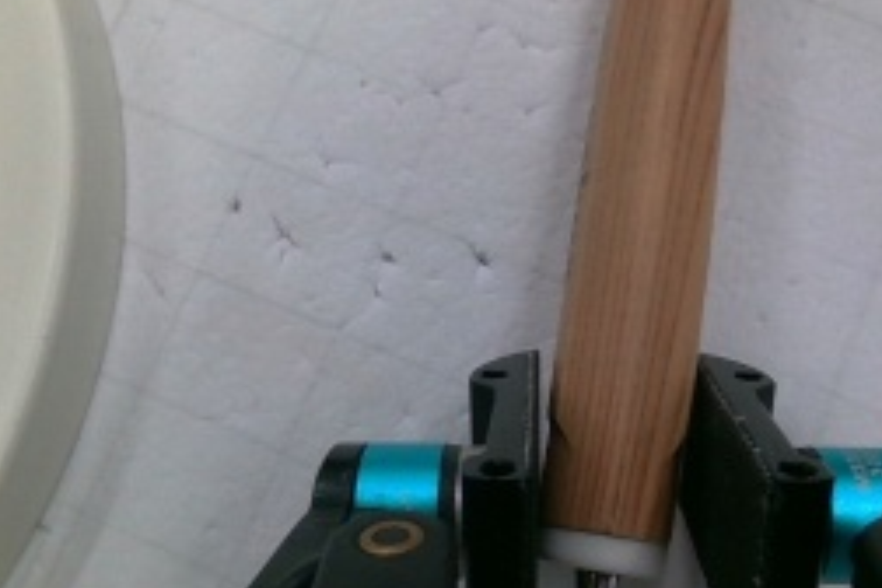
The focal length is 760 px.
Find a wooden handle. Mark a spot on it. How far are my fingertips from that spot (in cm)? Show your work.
Where the fingertips would meet: pixel (607, 435), depth ≈ 11.4 cm
Wooden handle: pixel (642, 225), depth ≈ 8.5 cm
Ahead = object depth - fingertip depth = 8.5 - 11.4 = -2.9 cm
Right of the fingertips ≈ 0.2 cm
Down from the fingertips ≈ -2.5 cm
Total distance = sqrt(ahead^2 + right^2 + down^2) = sqrt((-2.9)^2 + 0.2^2 + (-2.5)^2) = 3.8 cm
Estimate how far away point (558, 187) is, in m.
0.12
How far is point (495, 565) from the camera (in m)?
0.07
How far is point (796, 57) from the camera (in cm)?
11.9
